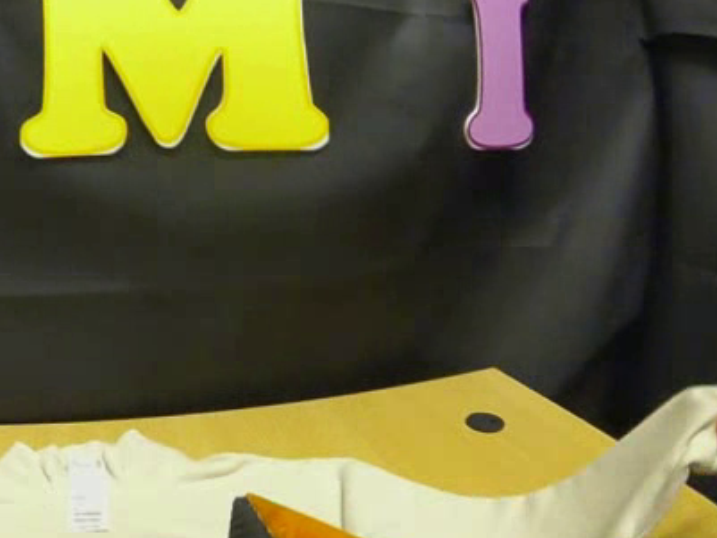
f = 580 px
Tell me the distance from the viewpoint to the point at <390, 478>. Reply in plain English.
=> It's about 53.9 cm away.
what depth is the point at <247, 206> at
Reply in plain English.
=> Approximately 62.8 cm.
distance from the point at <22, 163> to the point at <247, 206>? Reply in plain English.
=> ~25.3 cm
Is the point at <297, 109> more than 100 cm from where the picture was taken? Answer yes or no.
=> no
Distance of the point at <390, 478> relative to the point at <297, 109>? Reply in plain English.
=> I'd say 45.8 cm.
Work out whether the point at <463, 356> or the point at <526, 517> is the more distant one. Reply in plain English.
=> It would be the point at <463, 356>.
